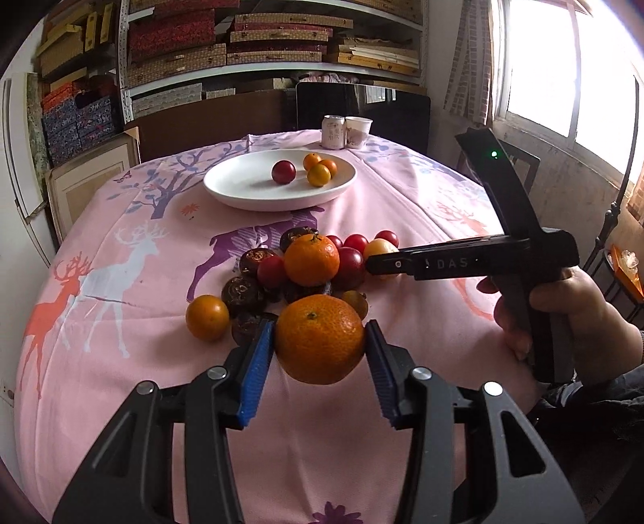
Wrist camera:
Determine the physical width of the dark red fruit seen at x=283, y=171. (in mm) 42 mm
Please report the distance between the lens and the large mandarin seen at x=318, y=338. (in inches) 4.2 in
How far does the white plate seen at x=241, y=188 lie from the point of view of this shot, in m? 0.392 m
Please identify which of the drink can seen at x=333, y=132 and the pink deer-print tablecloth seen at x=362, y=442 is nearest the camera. the pink deer-print tablecloth
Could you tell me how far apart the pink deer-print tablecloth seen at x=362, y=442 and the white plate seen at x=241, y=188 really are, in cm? 39.2 cm
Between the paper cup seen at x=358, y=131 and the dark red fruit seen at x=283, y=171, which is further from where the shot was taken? the paper cup
